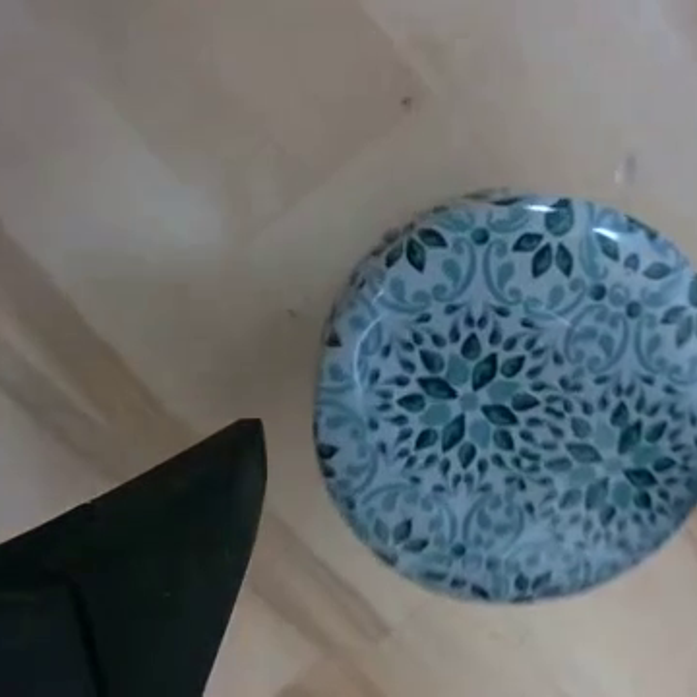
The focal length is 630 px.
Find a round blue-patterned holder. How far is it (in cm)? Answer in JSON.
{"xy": [519, 388], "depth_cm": 8.8}
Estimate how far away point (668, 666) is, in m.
0.152
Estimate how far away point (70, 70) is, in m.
0.105
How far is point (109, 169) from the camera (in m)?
0.110
